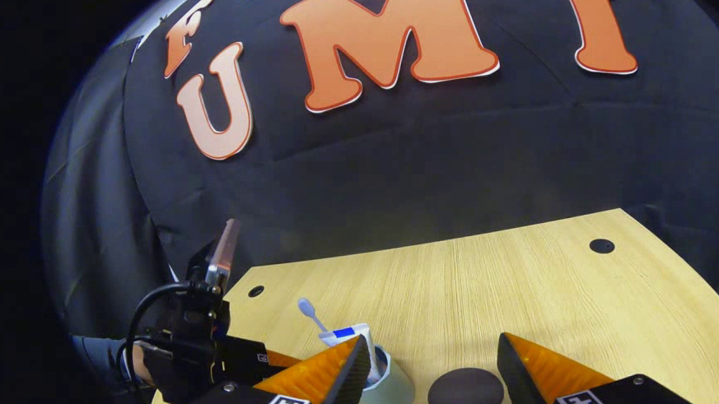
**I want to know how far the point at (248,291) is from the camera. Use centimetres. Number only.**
72.7

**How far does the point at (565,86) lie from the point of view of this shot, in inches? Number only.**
12.6

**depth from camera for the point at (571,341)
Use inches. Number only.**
8.5

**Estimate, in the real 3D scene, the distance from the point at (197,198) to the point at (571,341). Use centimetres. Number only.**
97.0

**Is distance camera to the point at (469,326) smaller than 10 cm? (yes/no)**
no

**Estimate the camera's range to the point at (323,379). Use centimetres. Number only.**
9.1

